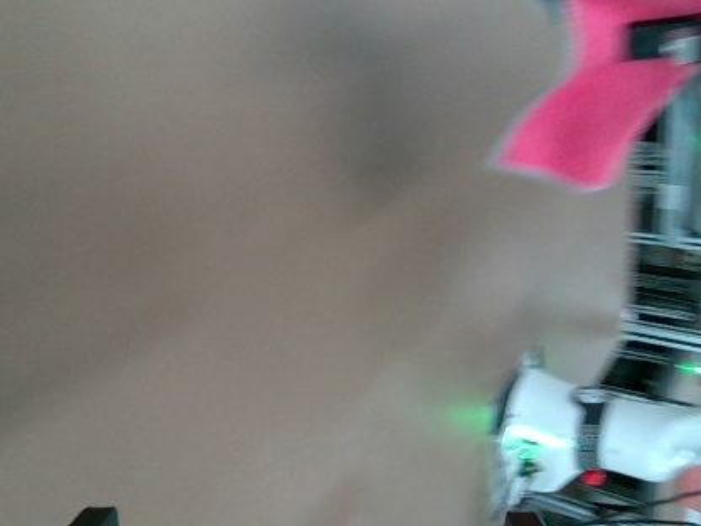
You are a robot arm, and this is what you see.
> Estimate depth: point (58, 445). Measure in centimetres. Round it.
42
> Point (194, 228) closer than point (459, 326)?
yes
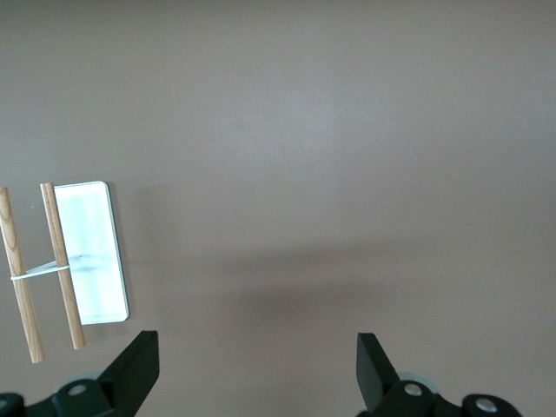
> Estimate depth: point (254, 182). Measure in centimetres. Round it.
54
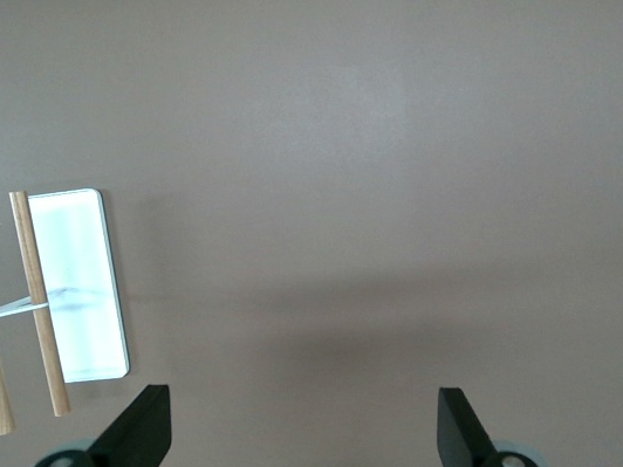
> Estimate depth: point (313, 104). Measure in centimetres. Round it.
53
